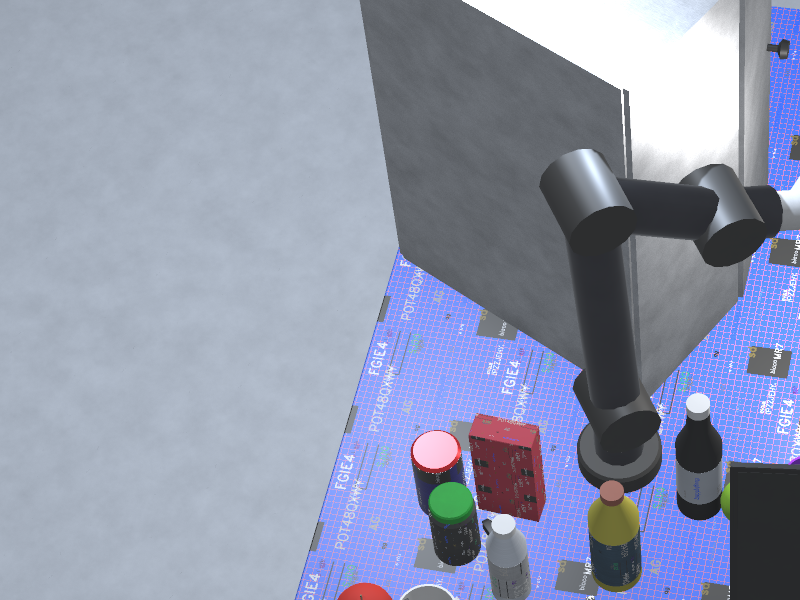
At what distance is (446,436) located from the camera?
11.643 ft

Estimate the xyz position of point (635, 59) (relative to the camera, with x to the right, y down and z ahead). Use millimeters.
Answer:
(275, -281, 3197)

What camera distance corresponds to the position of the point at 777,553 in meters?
3.29

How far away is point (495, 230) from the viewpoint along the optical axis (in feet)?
11.91

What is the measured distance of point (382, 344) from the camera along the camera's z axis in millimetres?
3795

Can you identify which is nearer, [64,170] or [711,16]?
[711,16]

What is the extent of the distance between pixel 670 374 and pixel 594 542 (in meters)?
0.36

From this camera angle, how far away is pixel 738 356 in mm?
3726

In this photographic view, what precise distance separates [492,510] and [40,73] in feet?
6.13

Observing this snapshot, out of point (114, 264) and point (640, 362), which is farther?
point (114, 264)

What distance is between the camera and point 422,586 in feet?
11.38

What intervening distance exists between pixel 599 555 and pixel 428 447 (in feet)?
0.87

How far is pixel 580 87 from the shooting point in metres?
3.23

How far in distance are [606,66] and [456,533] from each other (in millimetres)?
671

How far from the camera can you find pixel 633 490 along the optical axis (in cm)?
360.9

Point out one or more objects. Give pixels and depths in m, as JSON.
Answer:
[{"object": "jar", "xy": [454, 524], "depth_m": 3.491}, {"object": "bottle", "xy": [614, 539], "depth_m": 3.422}]

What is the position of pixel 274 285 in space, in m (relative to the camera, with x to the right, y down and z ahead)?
(-0.220, -0.025, 4.801)
